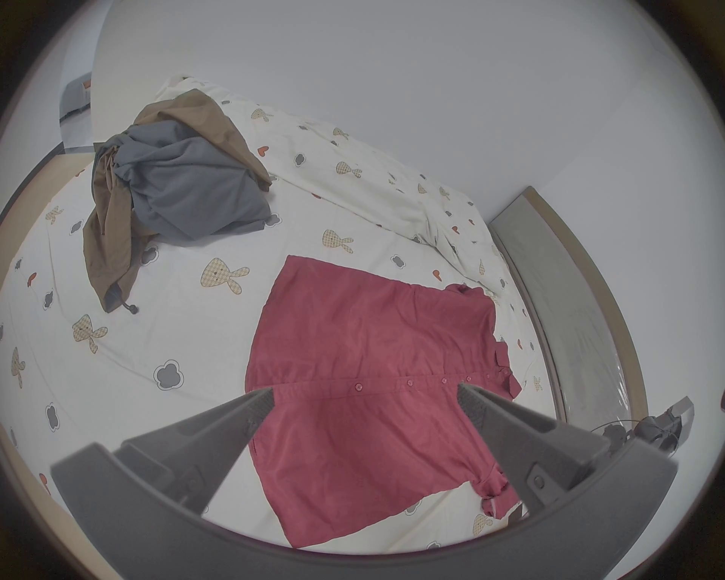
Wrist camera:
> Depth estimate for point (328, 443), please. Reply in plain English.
The z-distance from the camera to point (328, 443) is 0.232 m.
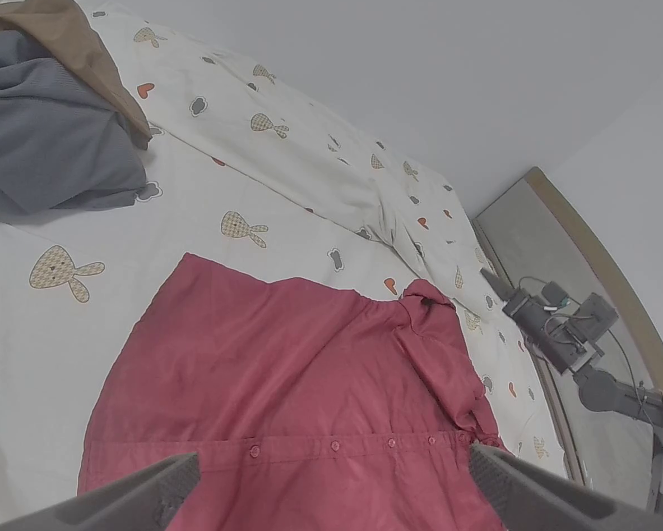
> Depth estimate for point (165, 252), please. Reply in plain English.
The z-distance from the camera to point (165, 252) is 0.354 m.
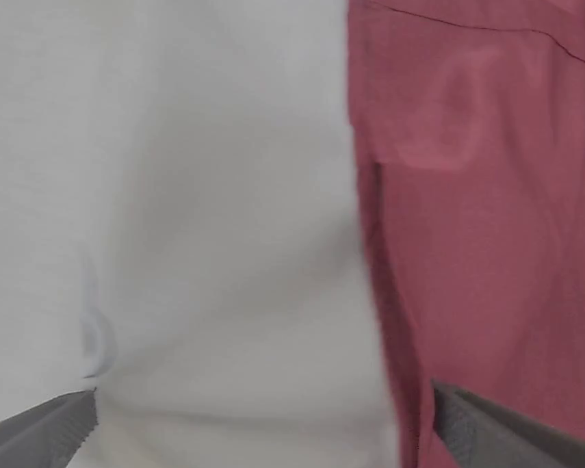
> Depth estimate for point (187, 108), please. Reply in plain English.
The z-distance from the camera to point (187, 108) is 0.110 m.
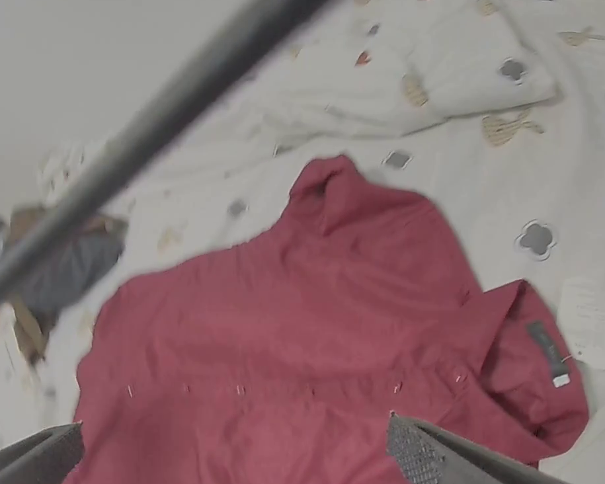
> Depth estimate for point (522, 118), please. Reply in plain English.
The z-distance from the camera to point (522, 118) is 0.428 m.
